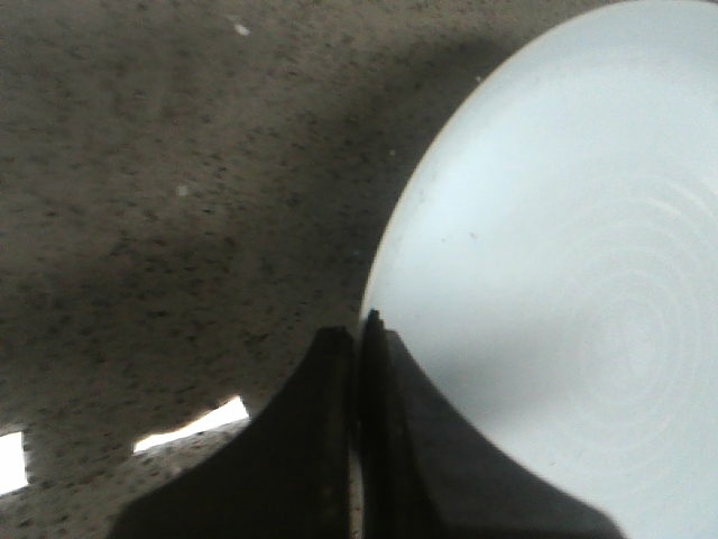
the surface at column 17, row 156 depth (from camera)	161mm
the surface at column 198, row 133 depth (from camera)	181mm
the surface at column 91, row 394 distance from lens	164mm
